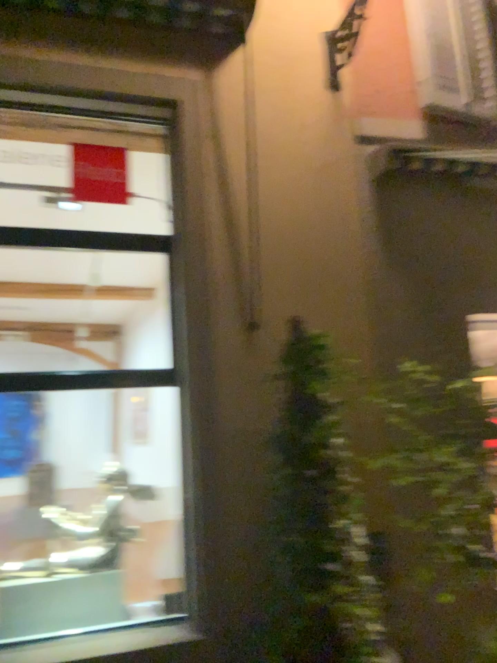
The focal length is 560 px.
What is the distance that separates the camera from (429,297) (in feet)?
12.2

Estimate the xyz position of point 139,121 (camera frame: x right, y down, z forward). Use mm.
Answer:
(-682, -1284, 3529)

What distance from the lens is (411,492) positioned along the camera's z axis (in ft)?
10.8

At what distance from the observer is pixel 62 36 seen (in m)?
3.35

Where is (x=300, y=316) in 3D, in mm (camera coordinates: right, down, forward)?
(324, -51, 3410)

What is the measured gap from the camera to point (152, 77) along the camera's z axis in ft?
11.3

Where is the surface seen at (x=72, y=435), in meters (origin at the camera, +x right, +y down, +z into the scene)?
(-0.98, 0.62, 3.11)

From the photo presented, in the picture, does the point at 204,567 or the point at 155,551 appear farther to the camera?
the point at 155,551

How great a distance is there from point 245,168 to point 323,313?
104 cm

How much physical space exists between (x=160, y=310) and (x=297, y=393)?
3.04 feet

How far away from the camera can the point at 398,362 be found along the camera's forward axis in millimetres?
3635

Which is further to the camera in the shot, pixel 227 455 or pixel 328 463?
pixel 227 455

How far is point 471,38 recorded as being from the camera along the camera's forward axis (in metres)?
3.88

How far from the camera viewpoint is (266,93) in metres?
3.74

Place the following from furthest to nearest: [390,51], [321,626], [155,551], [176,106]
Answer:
[390,51] → [176,106] → [155,551] → [321,626]

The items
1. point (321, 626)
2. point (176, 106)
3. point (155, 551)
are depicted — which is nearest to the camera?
point (321, 626)

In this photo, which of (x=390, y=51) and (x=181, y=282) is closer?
(x=181, y=282)

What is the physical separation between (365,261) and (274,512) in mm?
1733

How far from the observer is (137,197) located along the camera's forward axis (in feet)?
11.2

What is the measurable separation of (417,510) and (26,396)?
232 cm

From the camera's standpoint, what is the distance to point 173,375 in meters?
3.22

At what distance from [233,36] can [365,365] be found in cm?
228

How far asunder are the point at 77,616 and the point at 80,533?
471 millimetres
